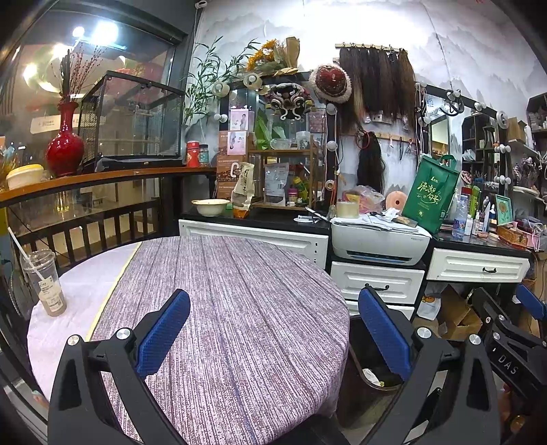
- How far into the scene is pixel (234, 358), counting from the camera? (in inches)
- 10.0 in
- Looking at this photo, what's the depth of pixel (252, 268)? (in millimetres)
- 548 mm
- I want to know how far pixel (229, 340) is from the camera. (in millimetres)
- 290 mm
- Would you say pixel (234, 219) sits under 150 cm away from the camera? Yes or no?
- yes
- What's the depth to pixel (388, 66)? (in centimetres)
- 80.1 cm
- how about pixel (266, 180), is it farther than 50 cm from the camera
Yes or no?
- yes
